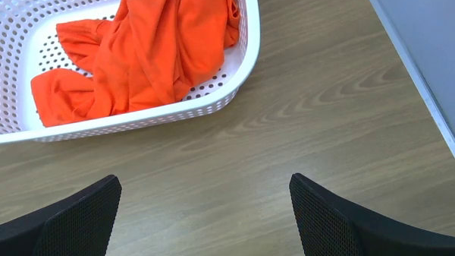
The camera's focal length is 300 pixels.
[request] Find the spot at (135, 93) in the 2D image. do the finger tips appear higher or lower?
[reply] lower
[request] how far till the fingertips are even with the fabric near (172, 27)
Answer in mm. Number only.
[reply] 229
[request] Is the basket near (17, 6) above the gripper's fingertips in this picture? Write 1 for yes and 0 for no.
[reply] 1
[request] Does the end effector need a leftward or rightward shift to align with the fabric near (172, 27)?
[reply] left
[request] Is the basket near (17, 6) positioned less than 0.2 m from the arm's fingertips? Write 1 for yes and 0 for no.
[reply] 0
